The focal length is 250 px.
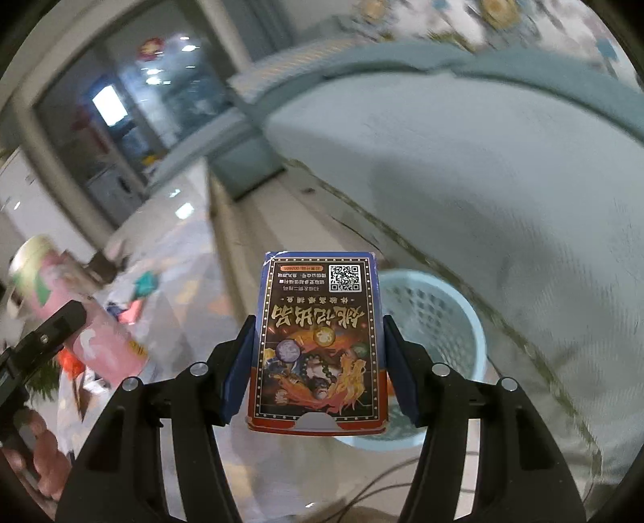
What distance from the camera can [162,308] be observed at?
12.55 inches

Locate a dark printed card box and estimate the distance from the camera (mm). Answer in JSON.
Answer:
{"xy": [320, 346], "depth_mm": 102}

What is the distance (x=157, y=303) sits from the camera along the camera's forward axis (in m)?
0.33

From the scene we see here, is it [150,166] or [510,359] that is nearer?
[510,359]

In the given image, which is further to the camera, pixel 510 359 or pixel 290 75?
pixel 290 75

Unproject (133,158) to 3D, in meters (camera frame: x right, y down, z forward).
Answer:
(-2.718, -1.483, 2.590)

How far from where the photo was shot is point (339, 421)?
8.3 centimetres

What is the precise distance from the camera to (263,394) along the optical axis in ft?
0.29

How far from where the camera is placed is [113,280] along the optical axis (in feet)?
1.70

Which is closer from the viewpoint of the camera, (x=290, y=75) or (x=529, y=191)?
(x=529, y=191)

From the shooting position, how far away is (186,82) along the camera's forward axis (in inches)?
63.68

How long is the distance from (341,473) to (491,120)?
686 millimetres

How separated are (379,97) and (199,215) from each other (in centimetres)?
47.8

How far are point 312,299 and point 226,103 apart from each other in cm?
257.1

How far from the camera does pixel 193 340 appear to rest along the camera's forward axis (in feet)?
0.82

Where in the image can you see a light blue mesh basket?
(443, 322)

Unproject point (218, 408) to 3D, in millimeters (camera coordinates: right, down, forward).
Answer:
(-32, 46, 62)

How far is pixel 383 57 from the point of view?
22.16 inches

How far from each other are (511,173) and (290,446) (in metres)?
0.35
